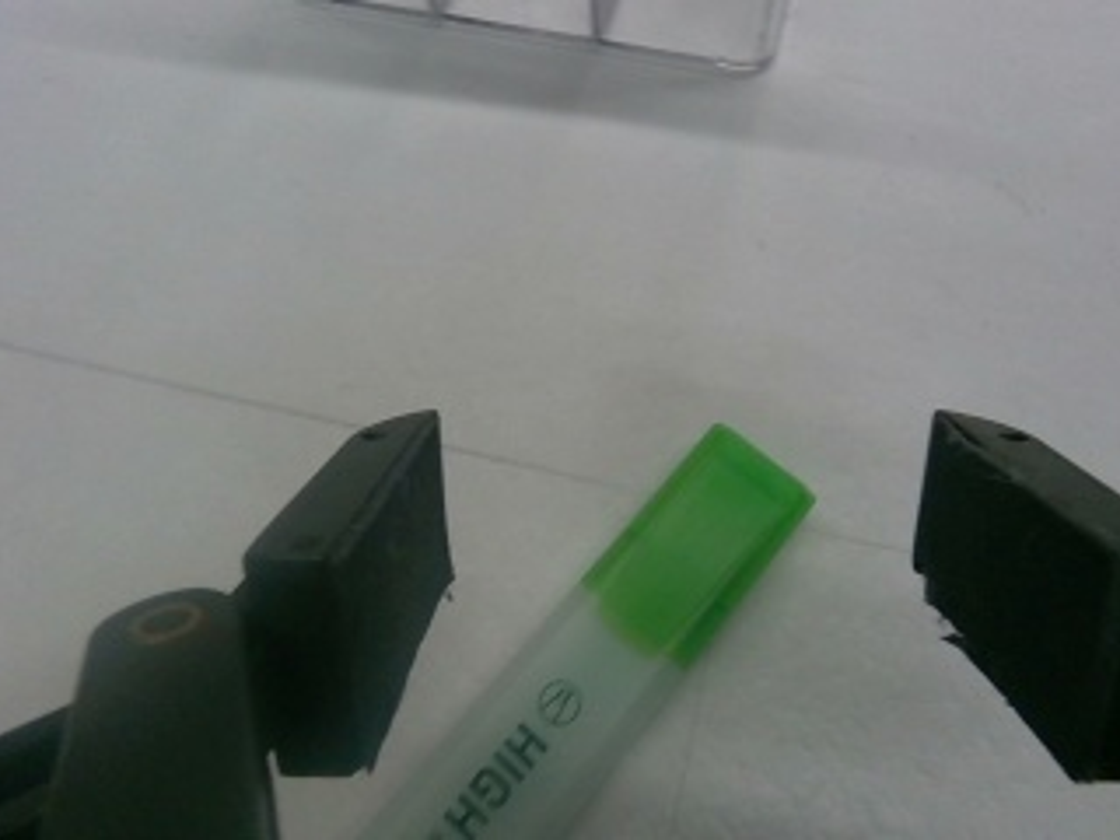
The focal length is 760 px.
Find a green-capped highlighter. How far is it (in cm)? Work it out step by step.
Pixel: (526, 757)
Edge pixels: (544, 627), (650, 719)
Size in pixels = √((650 − 544)² + (719 − 627)²) = 140 px
Actual size ≈ 2.4 cm
Distance = focal length × actual size / size in pixels = 760 × 2.4 / 140 = 13.0 cm
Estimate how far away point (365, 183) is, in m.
0.178
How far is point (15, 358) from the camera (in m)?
0.166
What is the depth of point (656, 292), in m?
0.167
